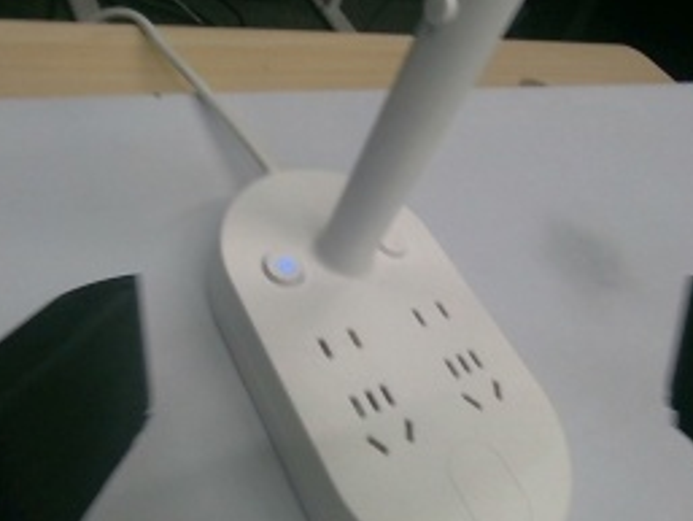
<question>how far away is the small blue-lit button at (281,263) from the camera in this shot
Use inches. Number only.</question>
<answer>8.8</answer>
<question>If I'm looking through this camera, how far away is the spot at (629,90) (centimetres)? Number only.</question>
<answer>52.7</answer>
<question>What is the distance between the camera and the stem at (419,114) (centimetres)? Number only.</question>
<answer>17.7</answer>
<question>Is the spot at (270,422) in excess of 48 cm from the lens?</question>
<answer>No.</answer>
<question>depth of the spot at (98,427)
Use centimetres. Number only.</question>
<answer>7.5</answer>
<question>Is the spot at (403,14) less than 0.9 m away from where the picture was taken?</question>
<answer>No.</answer>
